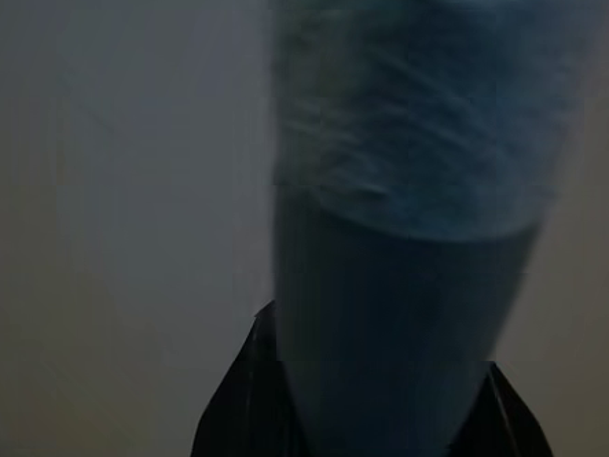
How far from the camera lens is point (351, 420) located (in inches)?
2.63

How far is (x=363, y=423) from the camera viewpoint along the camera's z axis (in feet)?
0.219

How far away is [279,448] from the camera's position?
63 mm

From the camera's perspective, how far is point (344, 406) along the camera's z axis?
0.219ft

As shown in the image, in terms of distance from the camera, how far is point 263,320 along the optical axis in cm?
7.8

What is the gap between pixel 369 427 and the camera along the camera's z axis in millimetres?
67

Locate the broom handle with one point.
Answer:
(418, 305)

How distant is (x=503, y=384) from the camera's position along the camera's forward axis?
0.239 feet
